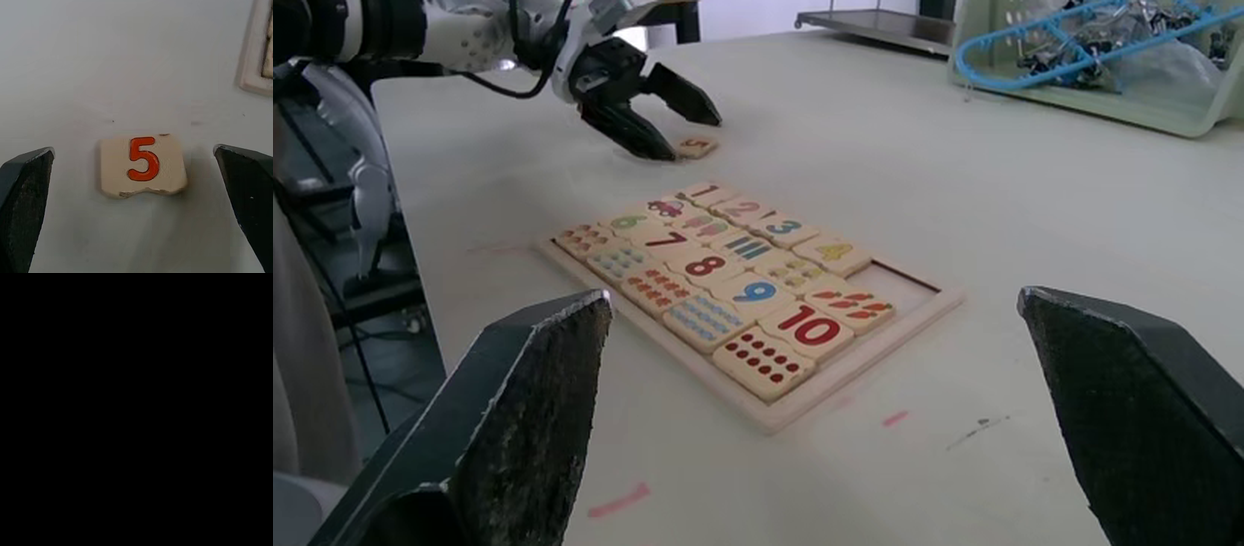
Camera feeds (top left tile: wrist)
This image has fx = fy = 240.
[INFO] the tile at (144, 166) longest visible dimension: 1.4in.
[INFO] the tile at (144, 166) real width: 1.0in.
